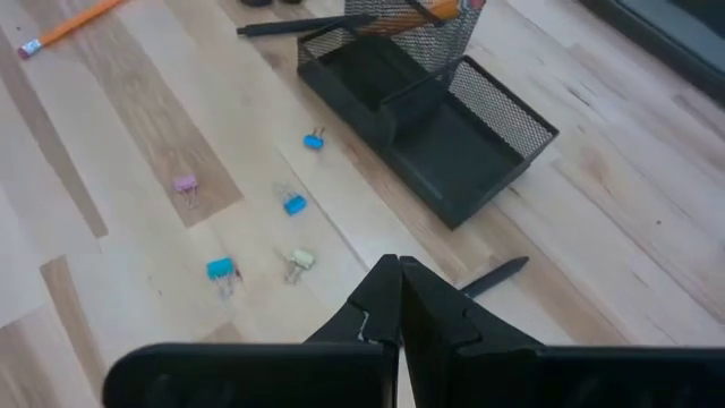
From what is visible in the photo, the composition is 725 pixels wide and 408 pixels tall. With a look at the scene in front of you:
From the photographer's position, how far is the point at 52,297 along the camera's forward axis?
22.9 centimetres

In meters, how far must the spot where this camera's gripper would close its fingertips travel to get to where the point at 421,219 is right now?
0.18

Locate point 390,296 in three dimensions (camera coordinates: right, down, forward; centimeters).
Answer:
(0.6, 1.9, 7.7)

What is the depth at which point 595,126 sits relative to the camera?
36.7 centimetres

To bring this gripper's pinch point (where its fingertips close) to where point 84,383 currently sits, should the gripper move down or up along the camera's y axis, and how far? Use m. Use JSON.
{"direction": "down", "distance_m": 0.084}

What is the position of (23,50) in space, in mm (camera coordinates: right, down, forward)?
(-290, -133, 312)

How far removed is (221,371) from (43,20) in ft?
1.46

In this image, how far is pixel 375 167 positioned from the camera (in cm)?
30.8

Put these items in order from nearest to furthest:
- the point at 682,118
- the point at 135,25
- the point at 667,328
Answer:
1. the point at 667,328
2. the point at 135,25
3. the point at 682,118

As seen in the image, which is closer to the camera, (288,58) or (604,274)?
(604,274)

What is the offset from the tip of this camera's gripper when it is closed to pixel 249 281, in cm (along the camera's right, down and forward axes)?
(-8.8, 3.3, 14.1)

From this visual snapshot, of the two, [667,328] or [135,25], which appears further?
[135,25]

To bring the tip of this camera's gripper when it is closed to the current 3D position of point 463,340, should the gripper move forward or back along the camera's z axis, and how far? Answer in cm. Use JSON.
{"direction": "back", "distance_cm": 5.0}

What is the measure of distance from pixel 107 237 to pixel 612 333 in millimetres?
367

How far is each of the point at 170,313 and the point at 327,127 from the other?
187mm

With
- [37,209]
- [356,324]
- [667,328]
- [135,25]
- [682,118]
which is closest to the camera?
[356,324]

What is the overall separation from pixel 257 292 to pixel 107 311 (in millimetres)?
92

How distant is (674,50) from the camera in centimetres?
42.2

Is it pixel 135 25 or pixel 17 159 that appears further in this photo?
pixel 135 25

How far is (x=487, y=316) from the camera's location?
2.68 inches

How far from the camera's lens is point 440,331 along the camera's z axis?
65 millimetres

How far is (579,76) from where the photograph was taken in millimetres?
401

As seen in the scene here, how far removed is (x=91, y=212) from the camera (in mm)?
257

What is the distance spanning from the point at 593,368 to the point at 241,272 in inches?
9.59

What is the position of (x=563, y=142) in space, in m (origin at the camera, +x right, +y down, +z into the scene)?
(0.193, -0.061, 0.351)

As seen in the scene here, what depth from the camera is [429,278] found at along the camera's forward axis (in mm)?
87

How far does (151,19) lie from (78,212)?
208 millimetres
